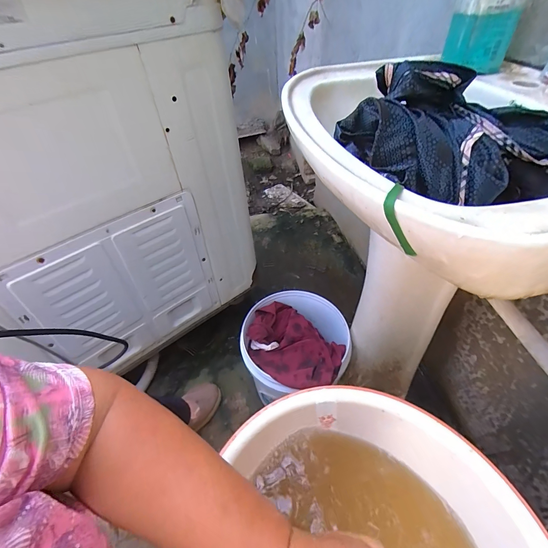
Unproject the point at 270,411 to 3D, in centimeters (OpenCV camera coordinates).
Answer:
(-0.7, 18.8, 43.8)

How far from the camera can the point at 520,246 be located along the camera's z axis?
215mm

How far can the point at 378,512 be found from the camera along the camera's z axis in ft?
1.406

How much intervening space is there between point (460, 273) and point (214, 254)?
73.1cm

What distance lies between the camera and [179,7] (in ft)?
1.575

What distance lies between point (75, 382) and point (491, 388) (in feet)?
2.536

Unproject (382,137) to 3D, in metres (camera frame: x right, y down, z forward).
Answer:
(0.098, -0.126, 0.277)

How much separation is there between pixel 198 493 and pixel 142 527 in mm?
48

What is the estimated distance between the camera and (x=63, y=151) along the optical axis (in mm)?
511

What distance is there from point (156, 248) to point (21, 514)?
0.564 meters

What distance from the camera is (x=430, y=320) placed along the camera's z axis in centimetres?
62.1

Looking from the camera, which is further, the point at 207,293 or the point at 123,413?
the point at 207,293

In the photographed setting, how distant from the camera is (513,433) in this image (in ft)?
2.179

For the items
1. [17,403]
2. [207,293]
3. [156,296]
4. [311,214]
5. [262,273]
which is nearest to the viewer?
[17,403]

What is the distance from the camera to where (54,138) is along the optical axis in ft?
1.612

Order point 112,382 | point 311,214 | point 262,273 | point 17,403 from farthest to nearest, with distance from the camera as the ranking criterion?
point 311,214
point 262,273
point 112,382
point 17,403

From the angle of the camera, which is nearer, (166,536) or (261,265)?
(166,536)

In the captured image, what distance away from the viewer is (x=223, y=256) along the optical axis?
927 mm

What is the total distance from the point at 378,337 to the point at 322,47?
3.516 ft

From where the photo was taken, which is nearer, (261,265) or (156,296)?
(156,296)

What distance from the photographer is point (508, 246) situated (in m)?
0.217

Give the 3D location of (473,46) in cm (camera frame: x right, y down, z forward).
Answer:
(29.9, -34.6, 45.7)

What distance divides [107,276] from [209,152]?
375mm
